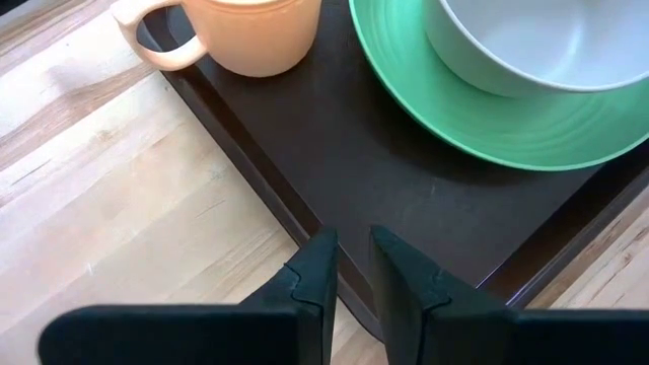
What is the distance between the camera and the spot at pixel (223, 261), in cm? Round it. 22cm
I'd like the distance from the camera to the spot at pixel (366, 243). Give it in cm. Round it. 23cm
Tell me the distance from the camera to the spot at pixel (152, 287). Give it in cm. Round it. 22cm
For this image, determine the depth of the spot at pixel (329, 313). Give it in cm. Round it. 8cm
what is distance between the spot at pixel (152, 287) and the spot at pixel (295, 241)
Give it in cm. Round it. 10cm
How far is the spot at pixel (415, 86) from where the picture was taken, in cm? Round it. 24cm
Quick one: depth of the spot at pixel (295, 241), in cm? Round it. 22cm
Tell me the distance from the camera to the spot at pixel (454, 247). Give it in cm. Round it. 24cm
